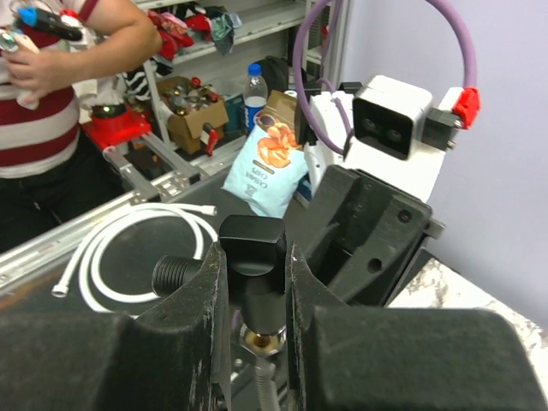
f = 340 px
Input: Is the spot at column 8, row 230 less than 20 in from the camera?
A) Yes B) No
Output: B) No
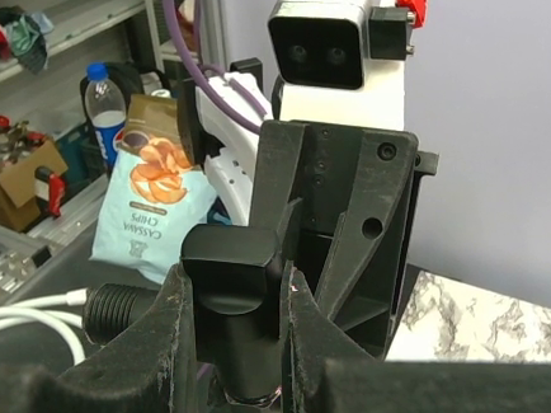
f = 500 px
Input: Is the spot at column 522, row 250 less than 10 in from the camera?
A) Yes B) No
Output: B) No
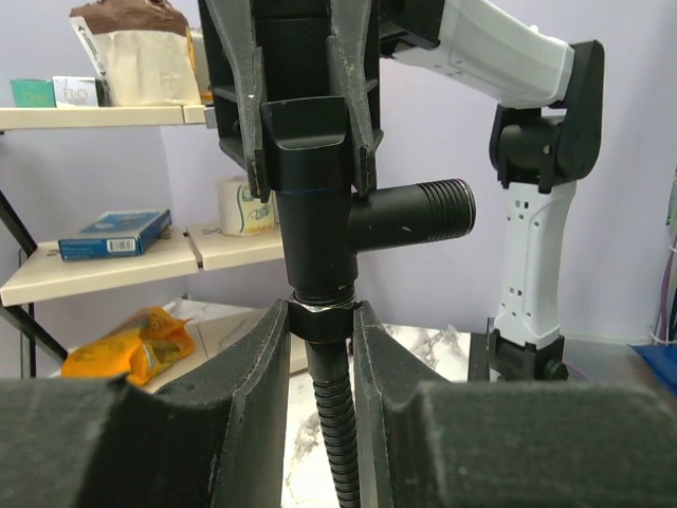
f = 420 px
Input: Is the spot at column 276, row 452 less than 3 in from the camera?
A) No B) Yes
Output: A) No
